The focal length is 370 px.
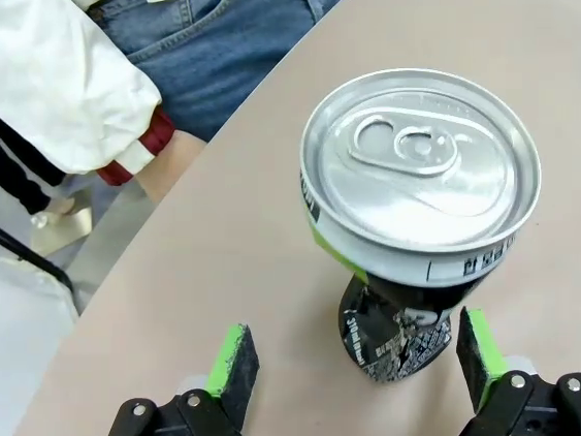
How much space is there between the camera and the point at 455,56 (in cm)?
27.4

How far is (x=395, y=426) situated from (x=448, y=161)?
14.2 centimetres

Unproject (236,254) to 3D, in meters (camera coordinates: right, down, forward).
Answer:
(-0.033, 0.022, 0.225)

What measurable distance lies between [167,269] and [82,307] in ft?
4.029

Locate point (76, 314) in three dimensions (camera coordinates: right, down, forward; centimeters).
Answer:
(-77.8, 34.7, 117.8)

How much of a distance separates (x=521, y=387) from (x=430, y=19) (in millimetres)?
336

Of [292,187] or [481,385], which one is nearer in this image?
[481,385]

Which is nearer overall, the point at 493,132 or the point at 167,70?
the point at 493,132

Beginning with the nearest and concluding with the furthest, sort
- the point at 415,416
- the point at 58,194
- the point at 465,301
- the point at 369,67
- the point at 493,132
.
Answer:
the point at 493,132 → the point at 415,416 → the point at 465,301 → the point at 369,67 → the point at 58,194

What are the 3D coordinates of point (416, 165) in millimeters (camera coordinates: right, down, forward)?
(27, -11, 77)

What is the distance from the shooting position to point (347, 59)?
0.294m

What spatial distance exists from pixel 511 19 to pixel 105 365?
45.5 cm

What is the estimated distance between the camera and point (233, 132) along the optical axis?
0.277 m

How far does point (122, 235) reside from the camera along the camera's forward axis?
1328 millimetres

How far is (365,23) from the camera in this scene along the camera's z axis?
1.046ft

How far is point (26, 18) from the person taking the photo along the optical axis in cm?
23.1

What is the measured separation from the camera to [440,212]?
0.071 meters

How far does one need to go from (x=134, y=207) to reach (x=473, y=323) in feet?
4.717

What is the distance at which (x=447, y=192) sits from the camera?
0.073 metres

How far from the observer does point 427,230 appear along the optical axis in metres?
0.070

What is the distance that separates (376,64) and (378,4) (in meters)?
0.105

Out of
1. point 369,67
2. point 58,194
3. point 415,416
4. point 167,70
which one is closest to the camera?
point 415,416

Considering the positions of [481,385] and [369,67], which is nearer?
[481,385]
